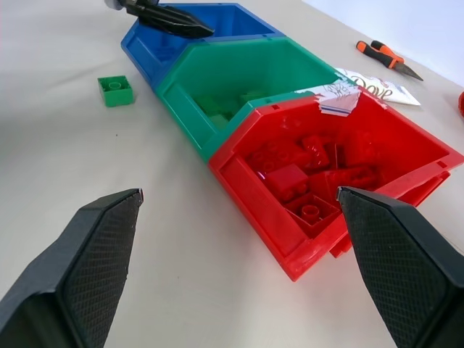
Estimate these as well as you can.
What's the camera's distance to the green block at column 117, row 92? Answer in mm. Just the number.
304
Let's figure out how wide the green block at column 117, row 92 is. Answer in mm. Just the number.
32
